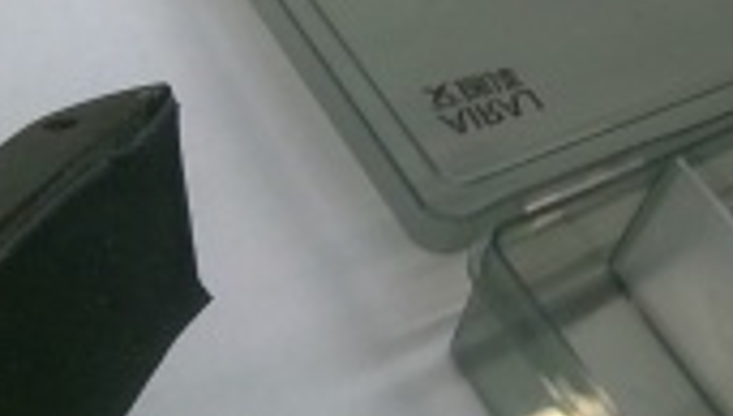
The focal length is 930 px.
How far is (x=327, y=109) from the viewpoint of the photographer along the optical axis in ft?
0.691

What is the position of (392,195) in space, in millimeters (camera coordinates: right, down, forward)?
(6, -3, 192)

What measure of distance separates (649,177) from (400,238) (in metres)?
0.057

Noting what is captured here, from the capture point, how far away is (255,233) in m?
0.207

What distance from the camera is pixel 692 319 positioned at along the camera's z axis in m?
0.191

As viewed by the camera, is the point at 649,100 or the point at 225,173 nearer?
the point at 225,173

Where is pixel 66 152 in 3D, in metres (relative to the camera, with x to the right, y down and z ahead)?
(-0.024, -0.005, 0.082)

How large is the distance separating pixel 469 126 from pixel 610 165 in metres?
0.052

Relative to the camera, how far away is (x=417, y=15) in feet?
0.832

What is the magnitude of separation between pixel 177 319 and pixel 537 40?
0.183 metres

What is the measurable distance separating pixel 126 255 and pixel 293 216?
0.125 metres

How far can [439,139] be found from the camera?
0.225 metres

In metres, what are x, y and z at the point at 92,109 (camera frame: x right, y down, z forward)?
(-0.025, -0.009, 0.091)

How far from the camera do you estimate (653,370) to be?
19.9 centimetres

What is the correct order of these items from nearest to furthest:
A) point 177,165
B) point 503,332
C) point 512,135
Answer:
point 177,165 → point 503,332 → point 512,135

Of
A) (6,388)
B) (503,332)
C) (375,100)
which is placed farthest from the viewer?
(375,100)

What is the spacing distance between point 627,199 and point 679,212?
1.1 cm

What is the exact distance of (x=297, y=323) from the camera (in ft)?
0.643

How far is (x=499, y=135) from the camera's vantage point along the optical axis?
231mm

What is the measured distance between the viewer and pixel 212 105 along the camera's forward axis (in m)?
0.226

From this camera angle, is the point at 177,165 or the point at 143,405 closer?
the point at 177,165

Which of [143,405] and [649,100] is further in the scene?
[649,100]

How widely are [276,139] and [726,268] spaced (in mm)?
106
